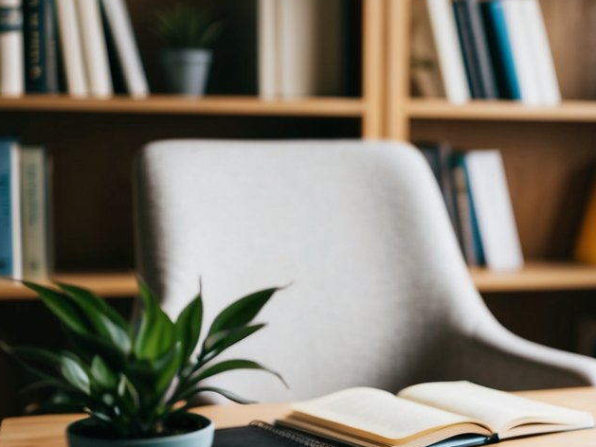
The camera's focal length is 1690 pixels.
- camera depth of the open book on desk @ <429, 419> (m): 1.6
- the spot at <99, 378> distance from the spot at <181, 286> (m): 0.9
- the spot at <99, 378> depth (from camera) (m): 1.3
